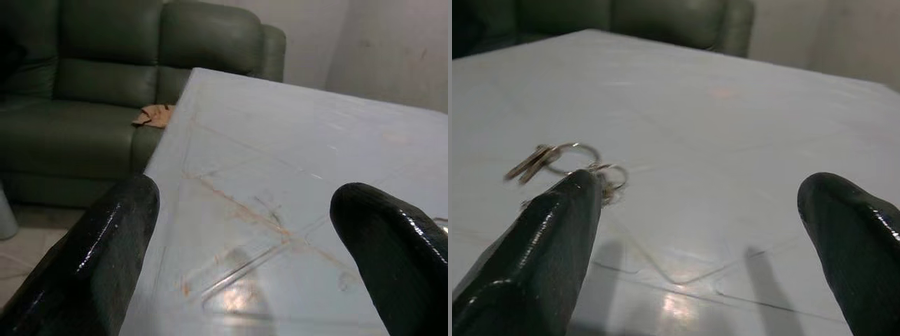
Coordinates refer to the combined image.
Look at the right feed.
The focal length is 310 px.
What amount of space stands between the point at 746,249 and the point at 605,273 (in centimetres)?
8.2

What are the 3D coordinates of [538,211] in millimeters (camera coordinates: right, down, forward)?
(-31, 10, 70)

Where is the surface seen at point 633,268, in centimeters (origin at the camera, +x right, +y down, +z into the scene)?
(-2.2, 5.2, 16.1)

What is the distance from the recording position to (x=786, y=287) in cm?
16.3

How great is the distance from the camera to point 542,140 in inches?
10.32

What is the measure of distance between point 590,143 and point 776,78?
48.0 cm

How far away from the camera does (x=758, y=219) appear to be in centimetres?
20.9

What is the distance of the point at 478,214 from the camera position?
0.179 m

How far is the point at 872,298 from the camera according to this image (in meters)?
0.069

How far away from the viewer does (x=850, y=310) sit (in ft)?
0.251

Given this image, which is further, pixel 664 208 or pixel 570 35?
pixel 570 35

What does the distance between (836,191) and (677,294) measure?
96mm

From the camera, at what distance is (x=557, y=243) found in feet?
0.221

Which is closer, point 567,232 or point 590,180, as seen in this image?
point 567,232

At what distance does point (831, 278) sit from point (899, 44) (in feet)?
3.591

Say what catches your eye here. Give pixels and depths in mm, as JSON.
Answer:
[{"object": "keys", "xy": [566, 163], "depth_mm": 236}]

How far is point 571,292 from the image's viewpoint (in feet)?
0.245

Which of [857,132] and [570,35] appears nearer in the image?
[857,132]
